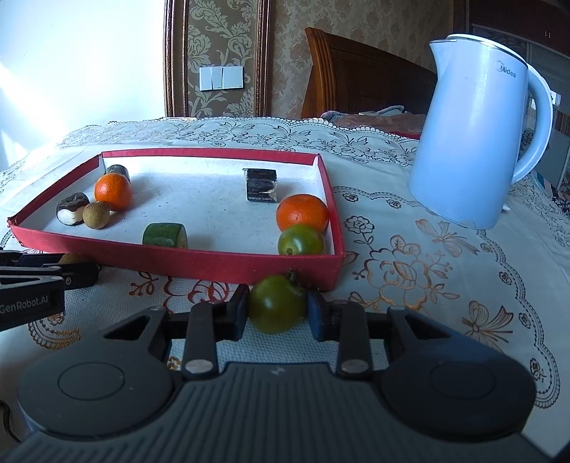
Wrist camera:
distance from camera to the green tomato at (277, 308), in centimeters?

About 12.2 cm

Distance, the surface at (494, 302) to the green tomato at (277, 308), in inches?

About 7.6 in

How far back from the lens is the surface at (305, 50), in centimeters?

About 104.1 cm

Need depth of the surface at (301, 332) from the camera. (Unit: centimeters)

About 15.3 cm

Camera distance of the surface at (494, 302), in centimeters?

About 16.3 cm

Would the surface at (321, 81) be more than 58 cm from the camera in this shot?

Yes

